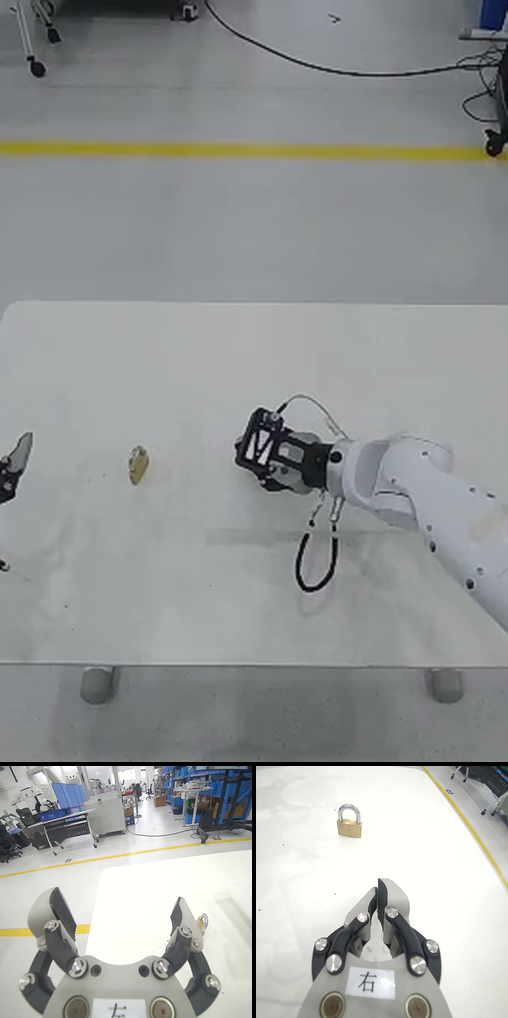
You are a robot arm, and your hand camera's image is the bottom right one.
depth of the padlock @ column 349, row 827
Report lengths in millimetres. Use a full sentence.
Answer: The padlock @ column 349, row 827 is at a depth of 206 millimetres.
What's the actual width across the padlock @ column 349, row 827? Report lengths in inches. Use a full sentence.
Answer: The padlock @ column 349, row 827 is approximately 1.6 inches in width.
